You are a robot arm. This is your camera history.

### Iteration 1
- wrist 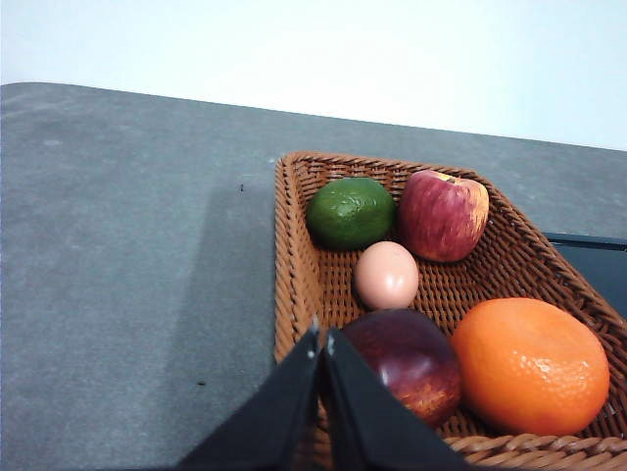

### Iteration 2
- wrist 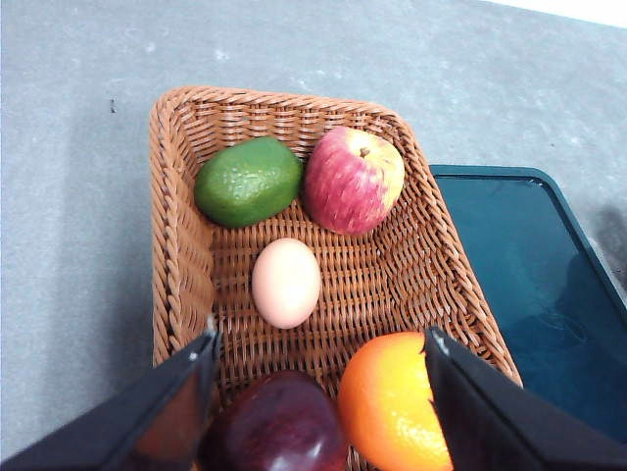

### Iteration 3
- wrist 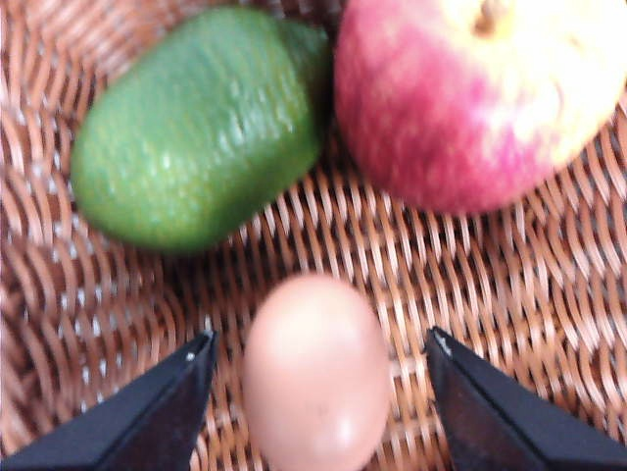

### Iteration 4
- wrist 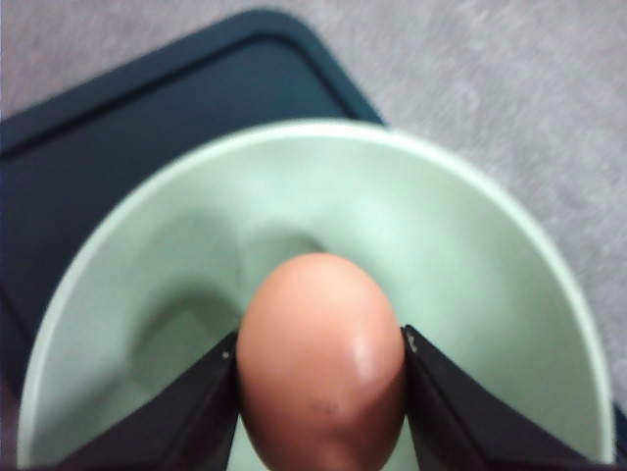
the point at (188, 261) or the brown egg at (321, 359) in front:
brown egg at (321, 359)
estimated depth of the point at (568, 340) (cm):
11.9
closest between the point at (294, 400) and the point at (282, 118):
point at (294, 400)
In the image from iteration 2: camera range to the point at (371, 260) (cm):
34.4
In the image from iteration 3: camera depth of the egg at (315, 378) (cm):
11.8
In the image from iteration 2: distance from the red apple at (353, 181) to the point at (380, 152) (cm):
3.5
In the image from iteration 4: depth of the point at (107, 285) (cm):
10.9
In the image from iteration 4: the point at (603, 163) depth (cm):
21.6
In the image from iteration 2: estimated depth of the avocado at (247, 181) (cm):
28.6
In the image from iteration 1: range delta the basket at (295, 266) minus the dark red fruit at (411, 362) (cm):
5.4
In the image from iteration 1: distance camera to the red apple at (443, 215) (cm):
33.8
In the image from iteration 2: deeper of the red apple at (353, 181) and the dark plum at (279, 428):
red apple
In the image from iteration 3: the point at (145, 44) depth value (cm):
15.0
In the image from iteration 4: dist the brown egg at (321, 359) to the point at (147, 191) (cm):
5.8
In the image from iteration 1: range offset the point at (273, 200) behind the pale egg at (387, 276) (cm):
16.3
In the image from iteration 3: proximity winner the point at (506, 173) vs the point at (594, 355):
point at (506, 173)
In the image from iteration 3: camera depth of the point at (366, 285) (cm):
15.9
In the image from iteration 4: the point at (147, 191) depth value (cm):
10.9
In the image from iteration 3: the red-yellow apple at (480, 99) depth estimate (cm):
9.1
